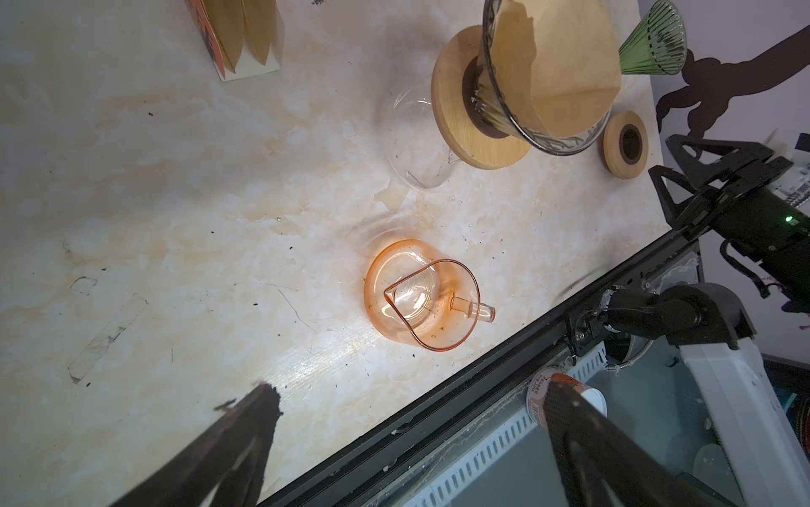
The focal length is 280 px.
**Drag the brown paper coffee filter horizontally toward the nearest side edge of the frame. Which of its sides is at the front, right or left?**
right

**Would a gripper entering from the left border of the photo reach the brown paper coffee filter sooner than one entering from the right border?**
no

